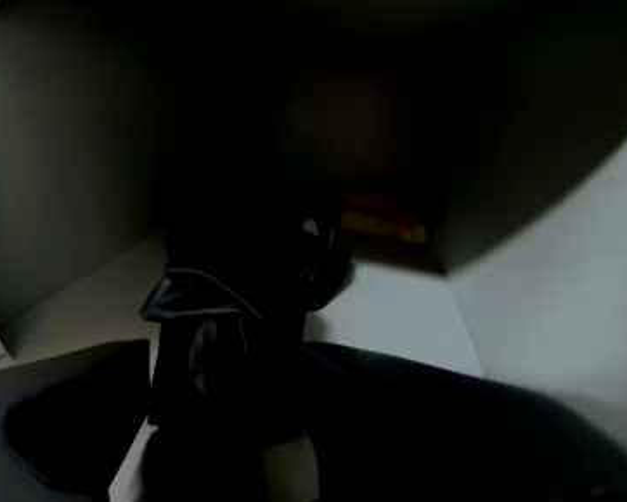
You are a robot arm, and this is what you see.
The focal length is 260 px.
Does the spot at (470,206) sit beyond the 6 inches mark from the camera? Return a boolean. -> true
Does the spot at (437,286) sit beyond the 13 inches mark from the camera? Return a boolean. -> false
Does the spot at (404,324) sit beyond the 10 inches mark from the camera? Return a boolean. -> false
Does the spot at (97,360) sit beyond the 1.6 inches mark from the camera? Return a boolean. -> true
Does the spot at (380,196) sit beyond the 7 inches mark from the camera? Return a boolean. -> true
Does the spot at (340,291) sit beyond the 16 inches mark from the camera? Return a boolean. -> false
